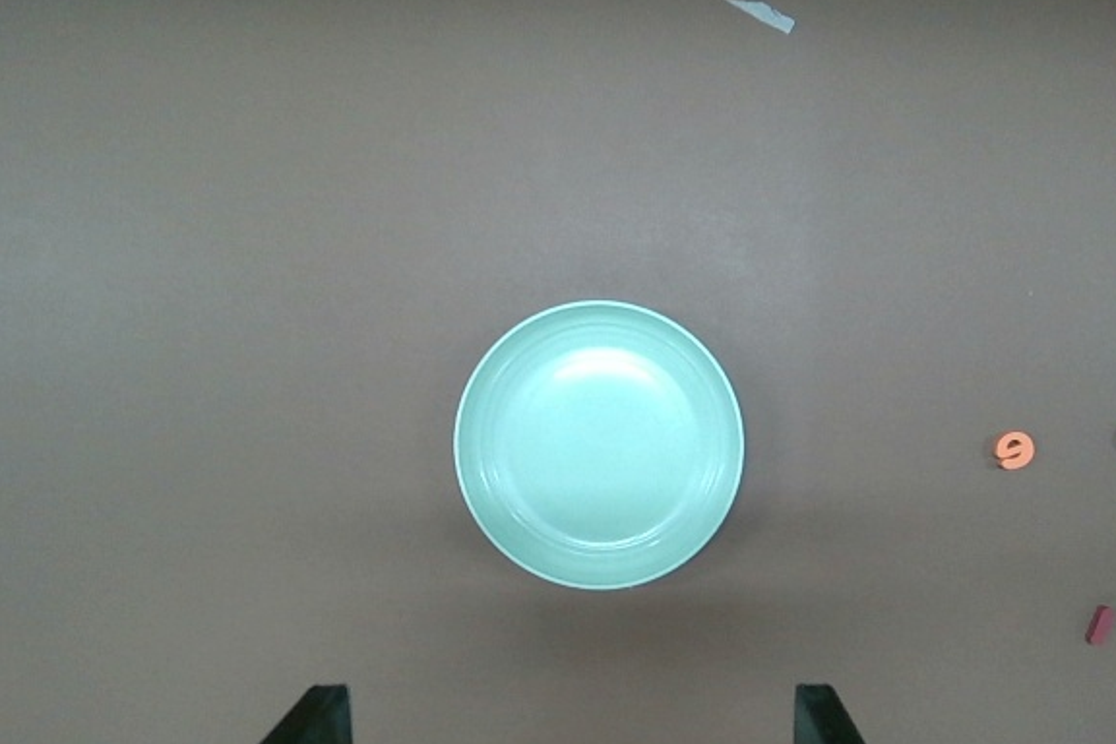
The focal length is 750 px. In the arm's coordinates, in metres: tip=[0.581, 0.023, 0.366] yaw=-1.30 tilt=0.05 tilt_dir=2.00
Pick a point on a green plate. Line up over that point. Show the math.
Green plate: pixel (599, 444)
Going straight down, the gripper lands at: (636, 454)
Gap right in the picture: about -0.025 m
Gap up in the picture: about 0.007 m
Picture right, in the arm's axes = (cos(yaw), sin(yaw)) = (cos(-1.30), sin(-1.30)) = (0.267, -0.964)
Picture up, in the arm's axes = (-sin(yaw), cos(yaw)) = (0.964, 0.267)
Move = gap right * picture right + gap up * picture up = -0.025 * (0.267, -0.964) + 0.007 * (0.964, 0.267) = (0.000, 0.026) m
Target = tip + move = (0.581, 0.023) + (0.000, 0.026) = (0.581, 0.049) m
Distance to move = sqrt(0.000^2 + 0.026^2) = 0.026 m
Lined up before moving (within 0.02 m)? 0.026 >= 0.02, so no
